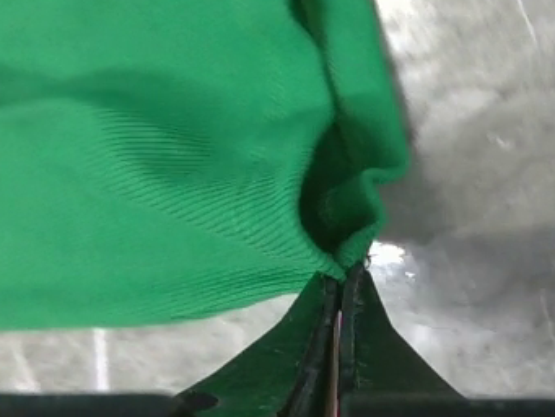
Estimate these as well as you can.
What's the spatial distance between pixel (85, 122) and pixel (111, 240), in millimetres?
38 millimetres
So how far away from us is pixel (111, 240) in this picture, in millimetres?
207 millimetres
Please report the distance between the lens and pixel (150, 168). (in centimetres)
18.1 centimetres
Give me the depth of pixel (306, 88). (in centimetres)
16.1 centimetres
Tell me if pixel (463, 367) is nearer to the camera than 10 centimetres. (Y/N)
N
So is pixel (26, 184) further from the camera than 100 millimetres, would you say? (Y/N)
Y
